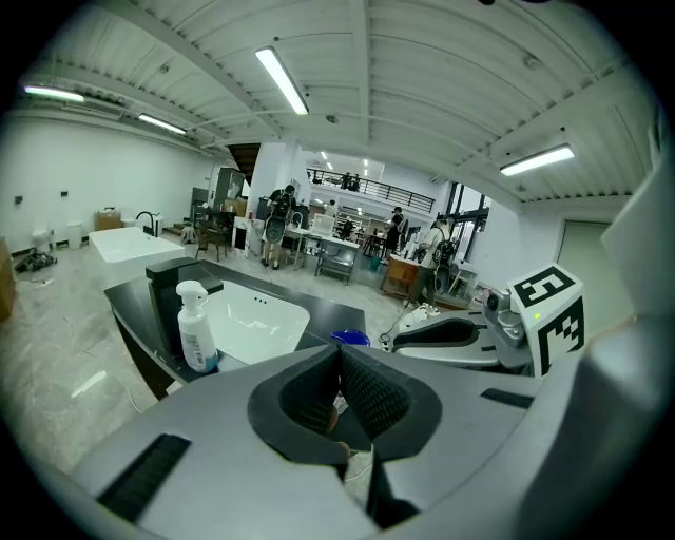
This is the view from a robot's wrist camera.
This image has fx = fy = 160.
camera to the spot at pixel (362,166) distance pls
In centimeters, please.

approximately 406.0 centimeters

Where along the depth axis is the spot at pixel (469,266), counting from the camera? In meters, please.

approximately 3.434 meters

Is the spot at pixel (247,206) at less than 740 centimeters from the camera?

yes

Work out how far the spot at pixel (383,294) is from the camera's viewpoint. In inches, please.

approximately 124.1 inches

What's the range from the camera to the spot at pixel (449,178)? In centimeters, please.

approximately 277.3 centimeters

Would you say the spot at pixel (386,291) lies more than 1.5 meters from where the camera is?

yes

